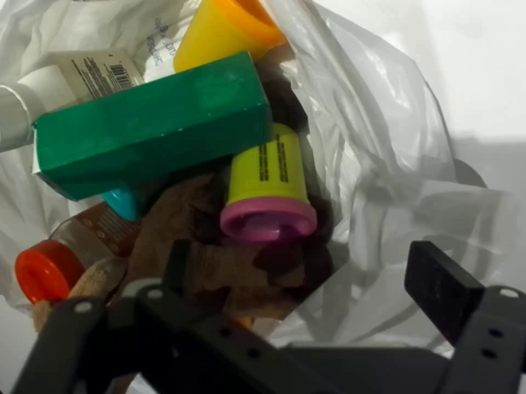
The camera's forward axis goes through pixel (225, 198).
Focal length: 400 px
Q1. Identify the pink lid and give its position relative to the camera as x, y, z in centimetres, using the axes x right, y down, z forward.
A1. 2.3, 1.1, 21.4

